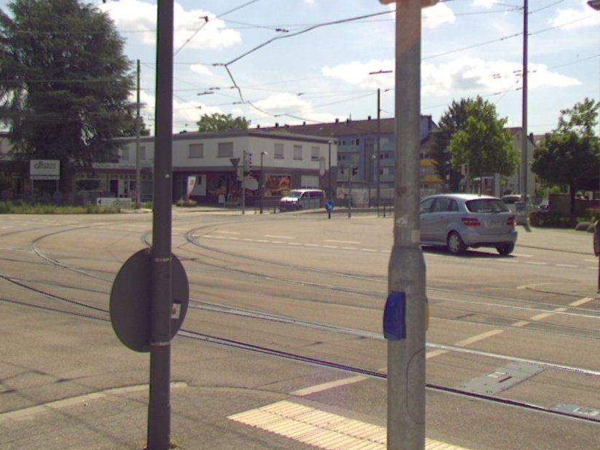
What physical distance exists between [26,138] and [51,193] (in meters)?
5.51

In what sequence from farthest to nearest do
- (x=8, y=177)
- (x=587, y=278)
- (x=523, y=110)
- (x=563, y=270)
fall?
1. (x=8, y=177)
2. (x=523, y=110)
3. (x=563, y=270)
4. (x=587, y=278)

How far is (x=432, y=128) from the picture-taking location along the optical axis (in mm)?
2987

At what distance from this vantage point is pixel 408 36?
9.71ft

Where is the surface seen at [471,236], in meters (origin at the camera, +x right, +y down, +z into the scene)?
(4.37, 0.27, 18.82)

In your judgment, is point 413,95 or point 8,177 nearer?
point 413,95

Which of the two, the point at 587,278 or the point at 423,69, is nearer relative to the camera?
the point at 423,69

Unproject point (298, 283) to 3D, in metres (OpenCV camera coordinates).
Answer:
(-0.03, 0.94, 12.30)

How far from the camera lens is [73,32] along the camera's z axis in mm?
58427

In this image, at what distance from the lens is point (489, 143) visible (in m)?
43.1

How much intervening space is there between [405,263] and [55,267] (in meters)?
7.37

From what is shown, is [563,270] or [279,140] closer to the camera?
[563,270]

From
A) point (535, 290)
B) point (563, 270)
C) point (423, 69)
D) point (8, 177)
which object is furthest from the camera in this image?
point (8, 177)

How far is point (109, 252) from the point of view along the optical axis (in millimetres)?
18196

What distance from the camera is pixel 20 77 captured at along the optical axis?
2259 inches

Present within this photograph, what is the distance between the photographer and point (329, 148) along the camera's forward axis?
77357mm

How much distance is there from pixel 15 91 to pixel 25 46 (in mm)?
4282

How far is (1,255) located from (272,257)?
6.24 m

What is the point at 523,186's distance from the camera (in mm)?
36863

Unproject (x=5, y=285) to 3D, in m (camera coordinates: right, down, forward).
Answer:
(-4.66, 0.92, 11.51)

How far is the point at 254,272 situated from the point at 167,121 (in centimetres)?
991

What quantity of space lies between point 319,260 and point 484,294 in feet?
19.9

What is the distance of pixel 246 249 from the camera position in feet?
65.3
